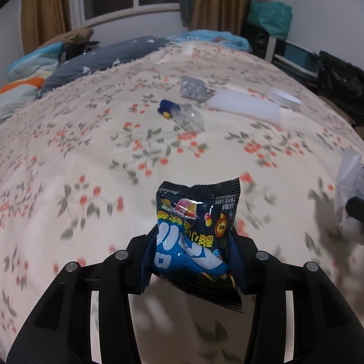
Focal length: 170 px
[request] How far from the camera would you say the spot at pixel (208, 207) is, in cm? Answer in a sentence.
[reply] The camera sees the spot at pixel (208, 207) at a depth of 10.3 centimeters.
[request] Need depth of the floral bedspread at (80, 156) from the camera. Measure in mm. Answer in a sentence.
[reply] Measured from the camera, the floral bedspread at (80, 156) is 231 millimeters away.
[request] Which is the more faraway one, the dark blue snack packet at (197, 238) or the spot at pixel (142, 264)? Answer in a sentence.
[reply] Looking at the dark blue snack packet at (197, 238) and the spot at pixel (142, 264), the one further back is the dark blue snack packet at (197, 238).
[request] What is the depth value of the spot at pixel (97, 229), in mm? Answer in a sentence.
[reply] The range from the camera to the spot at pixel (97, 229) is 159 millimeters.
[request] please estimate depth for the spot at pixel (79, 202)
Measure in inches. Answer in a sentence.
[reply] In camera coordinates, the spot at pixel (79, 202) has a depth of 7.1 inches.
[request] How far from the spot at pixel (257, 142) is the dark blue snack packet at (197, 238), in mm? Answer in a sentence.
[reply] Taking depth into account, the dark blue snack packet at (197, 238) and the spot at pixel (257, 142) are 186 millimeters apart.
